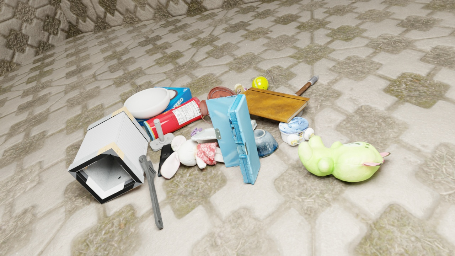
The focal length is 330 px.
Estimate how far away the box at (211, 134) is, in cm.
102.0
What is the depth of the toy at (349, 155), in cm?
80.9
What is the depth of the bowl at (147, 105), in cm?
122.5
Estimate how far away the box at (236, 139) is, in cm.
86.1
